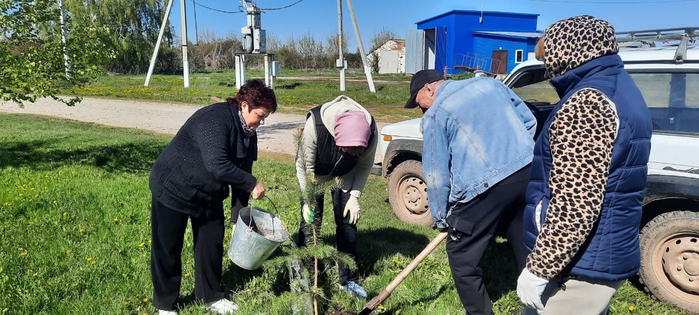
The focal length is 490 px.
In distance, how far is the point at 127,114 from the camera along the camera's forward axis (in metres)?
16.8

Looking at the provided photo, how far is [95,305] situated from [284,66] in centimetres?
5062

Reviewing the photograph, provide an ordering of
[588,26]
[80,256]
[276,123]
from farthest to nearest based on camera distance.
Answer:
1. [276,123]
2. [80,256]
3. [588,26]

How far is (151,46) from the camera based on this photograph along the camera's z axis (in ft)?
150

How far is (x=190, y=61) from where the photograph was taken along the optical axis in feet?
172

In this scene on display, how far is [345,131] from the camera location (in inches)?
125

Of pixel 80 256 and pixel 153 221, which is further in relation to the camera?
pixel 80 256

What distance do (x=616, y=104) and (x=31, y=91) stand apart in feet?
23.5

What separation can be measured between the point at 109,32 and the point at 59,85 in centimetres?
120

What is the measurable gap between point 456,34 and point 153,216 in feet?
96.7

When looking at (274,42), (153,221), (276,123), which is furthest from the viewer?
(274,42)

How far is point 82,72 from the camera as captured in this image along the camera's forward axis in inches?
285

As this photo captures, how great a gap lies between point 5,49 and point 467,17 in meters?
27.6

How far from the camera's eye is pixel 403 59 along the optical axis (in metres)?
48.7

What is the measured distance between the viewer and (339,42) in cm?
2081

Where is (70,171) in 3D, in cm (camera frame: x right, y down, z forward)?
(-408, 21, 714)

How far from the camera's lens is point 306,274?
120 inches

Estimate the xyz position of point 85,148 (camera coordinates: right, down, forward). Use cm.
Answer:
(-490, -17, 907)

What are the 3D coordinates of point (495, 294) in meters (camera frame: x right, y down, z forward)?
(1.15, 1.08, 3.86)

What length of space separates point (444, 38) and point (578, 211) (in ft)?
100.0

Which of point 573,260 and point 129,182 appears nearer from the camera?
point 573,260

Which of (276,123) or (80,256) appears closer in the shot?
(80,256)

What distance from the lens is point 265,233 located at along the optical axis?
10.9ft
